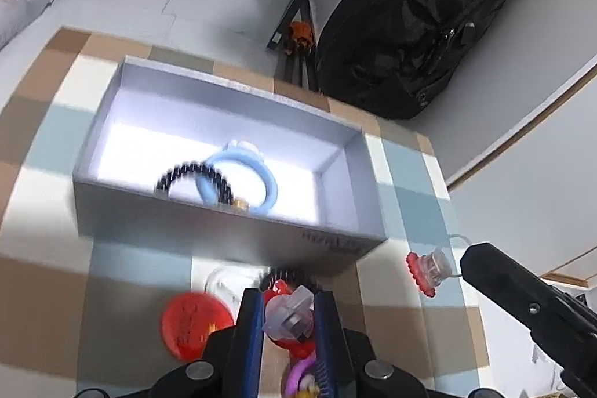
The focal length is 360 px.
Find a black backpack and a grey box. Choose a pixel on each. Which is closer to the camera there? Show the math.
Black backpack: at (404, 25), depth ≈ 44.8 cm
Grey box: at (159, 116), depth ≈ 23.8 cm
Comparison: 23.8 < 44.8
Closer to the camera: grey box
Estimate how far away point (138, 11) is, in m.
0.952
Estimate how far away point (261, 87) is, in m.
0.334
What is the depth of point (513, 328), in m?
1.018
